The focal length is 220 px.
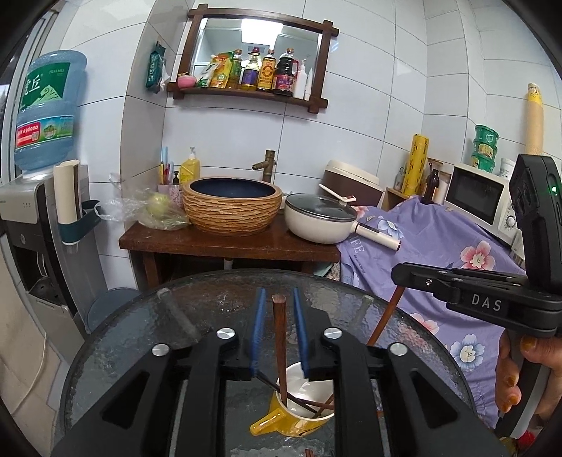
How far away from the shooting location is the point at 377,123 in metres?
1.026

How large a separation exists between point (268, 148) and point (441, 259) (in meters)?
0.950

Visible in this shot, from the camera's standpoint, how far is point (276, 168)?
41.61 inches

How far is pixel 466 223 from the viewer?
0.685m

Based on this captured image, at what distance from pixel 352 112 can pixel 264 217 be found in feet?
2.579

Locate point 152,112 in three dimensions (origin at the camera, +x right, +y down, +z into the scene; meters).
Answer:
(-0.551, -0.536, 0.693)

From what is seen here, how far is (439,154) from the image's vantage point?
94.7 cm

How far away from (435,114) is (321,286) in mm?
1278

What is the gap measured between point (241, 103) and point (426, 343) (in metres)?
1.163

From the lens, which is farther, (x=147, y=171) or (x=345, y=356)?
(x=147, y=171)

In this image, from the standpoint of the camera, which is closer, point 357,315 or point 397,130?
point 357,315

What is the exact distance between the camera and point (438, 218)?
0.811 meters

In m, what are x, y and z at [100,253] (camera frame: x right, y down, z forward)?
(-0.745, 0.070, 0.658)

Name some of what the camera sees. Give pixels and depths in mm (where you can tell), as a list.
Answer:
- purple flowered cloth (438, 253): 737 mm
- white pan (319, 218): 710 mm
- round glass table (210, 316)
- brown chopstick (279, 337)
- water dispenser (31, 210)
- yellow mug (295, 418): 167 mm

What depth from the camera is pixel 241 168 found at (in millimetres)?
1028

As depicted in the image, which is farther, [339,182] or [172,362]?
[339,182]

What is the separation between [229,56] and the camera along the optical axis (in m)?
0.698

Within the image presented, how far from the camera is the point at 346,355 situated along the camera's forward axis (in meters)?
0.067
